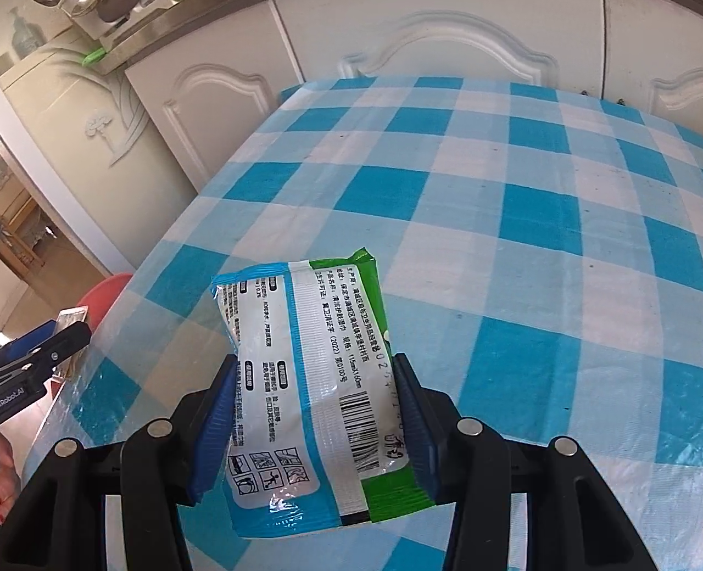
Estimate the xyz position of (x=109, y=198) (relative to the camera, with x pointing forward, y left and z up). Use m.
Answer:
(0.615, 0.553, 0.201)

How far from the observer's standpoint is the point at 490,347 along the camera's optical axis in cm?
15.3

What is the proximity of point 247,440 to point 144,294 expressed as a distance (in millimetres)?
188

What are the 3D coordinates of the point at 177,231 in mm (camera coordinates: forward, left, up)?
(267, 153, 48)

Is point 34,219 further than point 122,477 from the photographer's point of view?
Yes

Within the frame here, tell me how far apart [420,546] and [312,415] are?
0.255 ft

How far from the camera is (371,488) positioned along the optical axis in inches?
3.63

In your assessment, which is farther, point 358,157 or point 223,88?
point 223,88

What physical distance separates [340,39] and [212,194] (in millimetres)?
271

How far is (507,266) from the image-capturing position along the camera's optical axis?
0.18 meters

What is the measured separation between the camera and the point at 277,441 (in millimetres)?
97

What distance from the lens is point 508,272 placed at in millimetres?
175

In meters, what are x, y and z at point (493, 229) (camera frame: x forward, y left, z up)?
(0.195, -0.088, 0.034)

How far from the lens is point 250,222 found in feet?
0.81

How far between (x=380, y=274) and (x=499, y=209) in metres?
0.09

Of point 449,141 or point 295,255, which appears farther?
point 449,141

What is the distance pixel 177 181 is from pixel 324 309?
0.84m

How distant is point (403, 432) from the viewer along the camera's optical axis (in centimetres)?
9.7

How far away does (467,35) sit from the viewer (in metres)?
0.30

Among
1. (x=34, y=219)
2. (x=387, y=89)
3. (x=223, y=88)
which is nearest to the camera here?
(x=387, y=89)

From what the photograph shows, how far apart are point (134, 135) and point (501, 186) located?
2.597 feet

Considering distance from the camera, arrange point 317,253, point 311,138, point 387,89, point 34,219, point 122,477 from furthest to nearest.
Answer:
1. point 34,219
2. point 387,89
3. point 311,138
4. point 317,253
5. point 122,477

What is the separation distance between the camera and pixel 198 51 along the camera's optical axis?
1.359 ft
